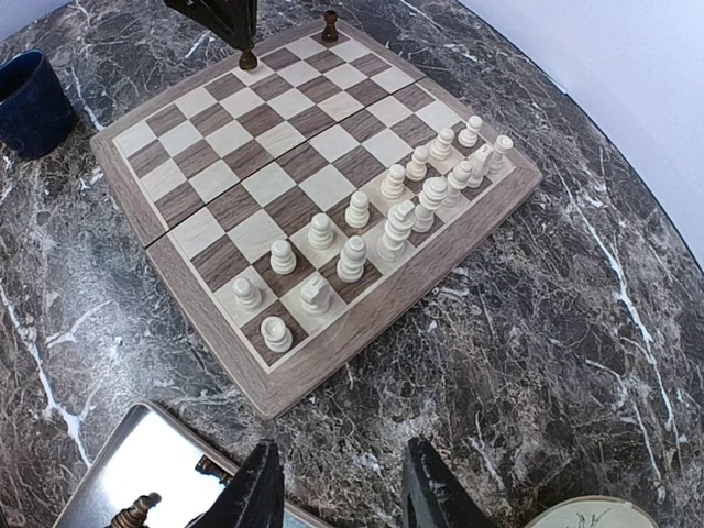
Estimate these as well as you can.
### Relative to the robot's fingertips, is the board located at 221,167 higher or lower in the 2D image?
higher

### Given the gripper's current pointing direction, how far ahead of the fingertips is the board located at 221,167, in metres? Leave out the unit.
0.209

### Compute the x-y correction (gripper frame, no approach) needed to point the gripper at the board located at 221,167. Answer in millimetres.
left: 91 and up: 38

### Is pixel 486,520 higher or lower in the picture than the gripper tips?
lower

